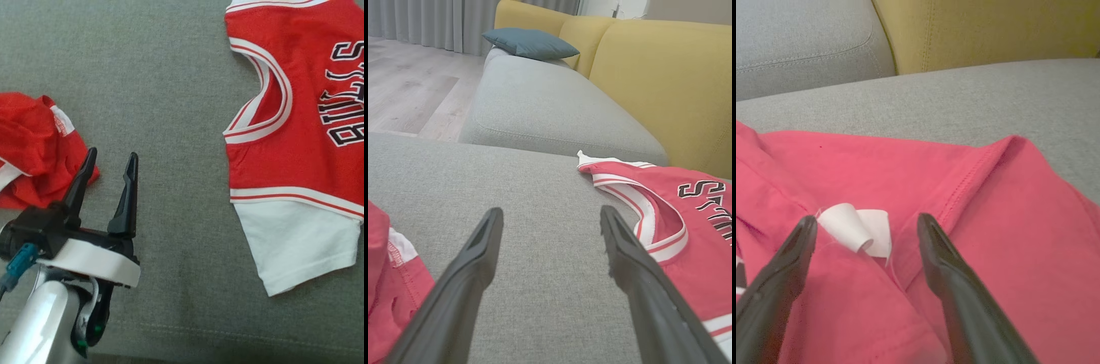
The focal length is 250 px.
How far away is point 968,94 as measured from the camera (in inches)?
9.48

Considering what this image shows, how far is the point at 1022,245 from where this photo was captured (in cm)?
14.3

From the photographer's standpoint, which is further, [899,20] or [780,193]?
[899,20]

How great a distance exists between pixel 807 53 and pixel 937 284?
40.6 cm

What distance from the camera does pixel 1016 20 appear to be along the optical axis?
359 mm

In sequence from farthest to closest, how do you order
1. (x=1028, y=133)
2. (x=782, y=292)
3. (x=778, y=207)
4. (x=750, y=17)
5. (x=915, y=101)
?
(x=750, y=17)
(x=915, y=101)
(x=1028, y=133)
(x=778, y=207)
(x=782, y=292)

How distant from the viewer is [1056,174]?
0.168m

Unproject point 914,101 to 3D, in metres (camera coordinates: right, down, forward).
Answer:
(-0.004, -0.071, 0.230)

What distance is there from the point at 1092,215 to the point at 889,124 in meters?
0.144

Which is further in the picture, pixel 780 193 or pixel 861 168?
pixel 861 168

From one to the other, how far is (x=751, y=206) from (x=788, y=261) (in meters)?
0.055

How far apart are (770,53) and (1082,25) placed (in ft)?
1.461

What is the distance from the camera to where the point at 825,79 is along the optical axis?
1.264ft

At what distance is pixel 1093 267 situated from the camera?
5.42 inches

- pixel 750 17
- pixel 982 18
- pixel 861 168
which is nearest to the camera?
pixel 861 168

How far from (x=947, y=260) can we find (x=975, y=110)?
0.545 ft

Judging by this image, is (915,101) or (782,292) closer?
(782,292)

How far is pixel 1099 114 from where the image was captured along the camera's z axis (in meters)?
0.232

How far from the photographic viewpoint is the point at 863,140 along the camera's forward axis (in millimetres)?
178

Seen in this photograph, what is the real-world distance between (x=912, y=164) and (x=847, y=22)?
0.369 meters

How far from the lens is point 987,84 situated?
254mm

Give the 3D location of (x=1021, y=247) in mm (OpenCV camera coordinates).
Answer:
(54, 35, 142)

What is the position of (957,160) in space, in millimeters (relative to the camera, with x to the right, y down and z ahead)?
(24, -14, 170)
